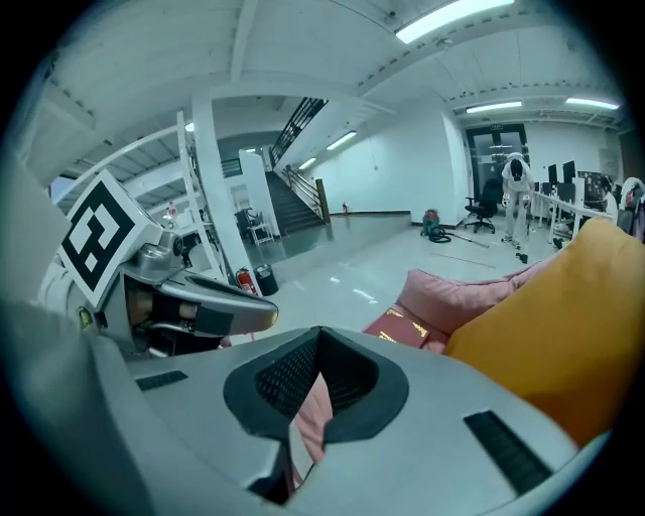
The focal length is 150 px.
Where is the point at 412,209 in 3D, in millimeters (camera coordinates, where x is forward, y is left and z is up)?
(3004, -1952, 1010)

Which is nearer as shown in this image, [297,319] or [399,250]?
[297,319]

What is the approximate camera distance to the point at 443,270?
1.451 metres

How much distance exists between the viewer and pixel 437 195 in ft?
8.048

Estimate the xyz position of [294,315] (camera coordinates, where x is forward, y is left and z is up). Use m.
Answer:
(1.342, 0.271, -0.566)

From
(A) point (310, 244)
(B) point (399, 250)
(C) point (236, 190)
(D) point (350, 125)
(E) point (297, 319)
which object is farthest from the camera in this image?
(C) point (236, 190)

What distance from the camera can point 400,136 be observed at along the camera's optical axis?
8.400ft

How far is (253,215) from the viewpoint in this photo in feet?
12.440

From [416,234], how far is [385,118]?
272.2 centimetres

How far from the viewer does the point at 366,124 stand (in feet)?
9.961

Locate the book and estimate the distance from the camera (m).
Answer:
(403,324), 0.456 m

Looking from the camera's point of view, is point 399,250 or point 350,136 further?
point 350,136

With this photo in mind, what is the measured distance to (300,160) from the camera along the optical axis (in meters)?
4.974

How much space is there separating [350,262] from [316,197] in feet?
9.016

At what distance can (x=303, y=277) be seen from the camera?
6.614 ft

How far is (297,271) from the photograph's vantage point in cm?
206.6

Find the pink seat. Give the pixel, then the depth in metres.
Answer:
[453, 292], 0.394 metres

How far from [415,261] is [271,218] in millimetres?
3138

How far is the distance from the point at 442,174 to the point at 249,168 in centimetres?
437.6
